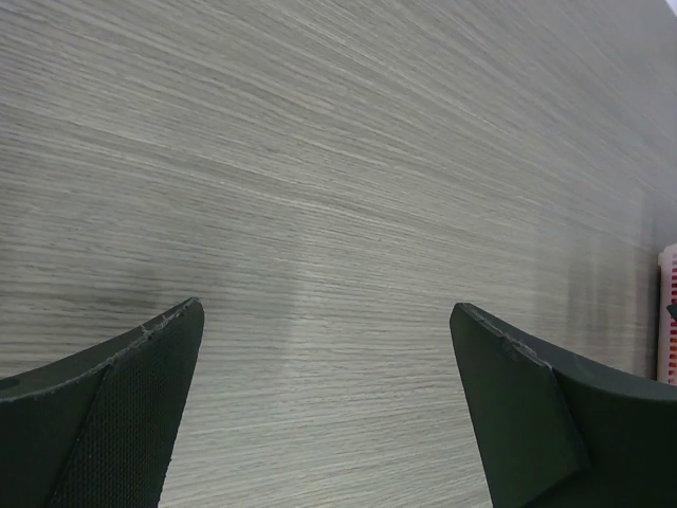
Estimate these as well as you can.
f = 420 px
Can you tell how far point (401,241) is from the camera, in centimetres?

27.4 centimetres

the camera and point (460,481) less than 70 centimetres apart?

Yes

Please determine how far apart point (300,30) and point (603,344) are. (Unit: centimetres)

44.8 centimetres

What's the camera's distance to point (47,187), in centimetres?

15.8 centimetres

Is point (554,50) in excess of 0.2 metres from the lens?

Yes

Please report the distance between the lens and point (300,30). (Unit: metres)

0.233 metres

